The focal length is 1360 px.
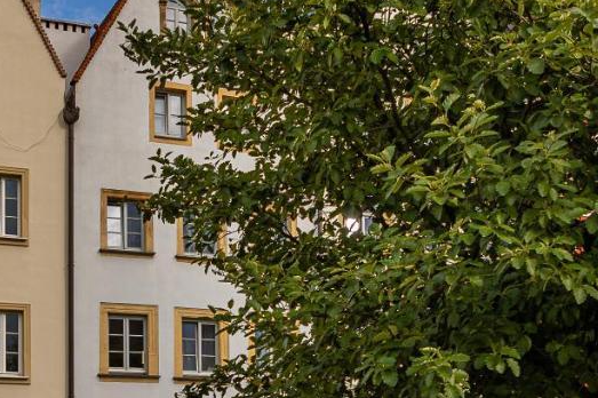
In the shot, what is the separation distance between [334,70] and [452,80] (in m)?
1.10

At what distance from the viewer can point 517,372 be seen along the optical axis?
814cm

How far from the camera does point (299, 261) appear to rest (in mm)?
11425

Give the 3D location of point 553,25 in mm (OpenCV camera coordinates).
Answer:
(1597, -1083, 8666)

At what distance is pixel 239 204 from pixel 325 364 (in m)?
2.48

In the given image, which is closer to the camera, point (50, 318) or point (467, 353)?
point (467, 353)

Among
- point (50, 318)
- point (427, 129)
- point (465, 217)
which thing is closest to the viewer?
point (465, 217)

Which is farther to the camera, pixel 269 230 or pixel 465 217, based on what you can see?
pixel 269 230

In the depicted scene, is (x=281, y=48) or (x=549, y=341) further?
(x=281, y=48)

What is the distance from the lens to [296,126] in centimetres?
1054

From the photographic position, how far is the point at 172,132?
119 feet

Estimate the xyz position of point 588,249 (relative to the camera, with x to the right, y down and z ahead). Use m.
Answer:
(1.94, 0.34, 9.19)

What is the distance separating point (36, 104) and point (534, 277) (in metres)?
27.6

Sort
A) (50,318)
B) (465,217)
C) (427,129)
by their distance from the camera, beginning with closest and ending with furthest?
(465,217) < (427,129) < (50,318)

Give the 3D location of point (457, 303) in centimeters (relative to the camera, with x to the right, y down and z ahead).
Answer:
(99, 66, 853)

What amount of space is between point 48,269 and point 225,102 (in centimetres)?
2232

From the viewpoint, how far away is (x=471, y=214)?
8.45m

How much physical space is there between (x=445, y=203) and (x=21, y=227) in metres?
26.0

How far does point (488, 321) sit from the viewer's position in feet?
28.4

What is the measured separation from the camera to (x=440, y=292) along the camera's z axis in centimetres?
900

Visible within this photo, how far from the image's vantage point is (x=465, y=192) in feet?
29.4

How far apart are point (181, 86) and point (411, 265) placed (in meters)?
27.9

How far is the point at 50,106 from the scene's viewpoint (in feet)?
113
